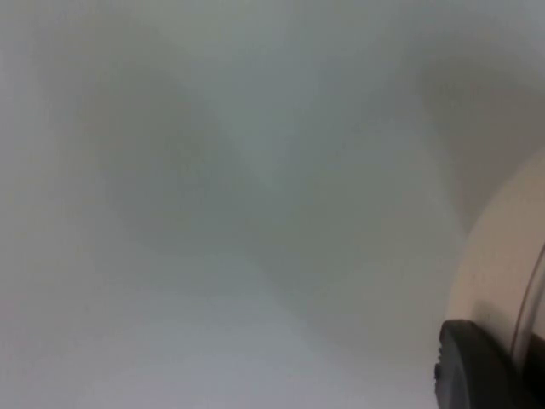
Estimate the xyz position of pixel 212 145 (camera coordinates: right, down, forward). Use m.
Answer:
(-0.028, -0.030, 0.229)

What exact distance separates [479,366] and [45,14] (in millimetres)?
220

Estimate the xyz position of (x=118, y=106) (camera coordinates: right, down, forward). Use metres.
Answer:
(-0.068, -0.047, 0.228)

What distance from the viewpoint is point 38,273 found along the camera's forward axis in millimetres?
236

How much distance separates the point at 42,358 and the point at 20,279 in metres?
0.04

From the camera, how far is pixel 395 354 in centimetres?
23.5

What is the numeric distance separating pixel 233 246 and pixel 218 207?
0.02 m

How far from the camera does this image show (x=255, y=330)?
0.23 metres

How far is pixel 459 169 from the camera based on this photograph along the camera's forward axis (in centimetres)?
22.7

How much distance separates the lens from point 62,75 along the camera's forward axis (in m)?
0.23

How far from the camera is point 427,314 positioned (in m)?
0.23

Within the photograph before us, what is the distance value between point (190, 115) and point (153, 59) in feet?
0.09

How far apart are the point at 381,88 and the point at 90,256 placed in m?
0.15

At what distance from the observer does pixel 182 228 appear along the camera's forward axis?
0.762 feet

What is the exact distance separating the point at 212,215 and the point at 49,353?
97 millimetres

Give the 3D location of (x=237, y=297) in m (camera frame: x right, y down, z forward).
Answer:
(-0.017, 0.038, 0.234)

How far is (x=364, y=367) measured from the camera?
0.773 feet

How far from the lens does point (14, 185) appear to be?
0.23m
